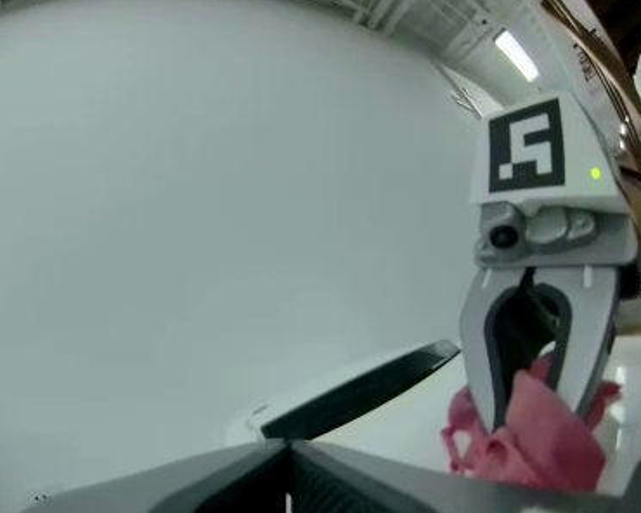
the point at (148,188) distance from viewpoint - 48 cm.
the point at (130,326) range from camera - 36 cm.
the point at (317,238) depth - 61 cm.
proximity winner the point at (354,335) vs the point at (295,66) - The point at (354,335).
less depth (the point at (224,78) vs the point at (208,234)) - The point at (208,234).
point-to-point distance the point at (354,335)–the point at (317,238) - 23 cm.
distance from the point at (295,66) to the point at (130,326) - 111 cm.
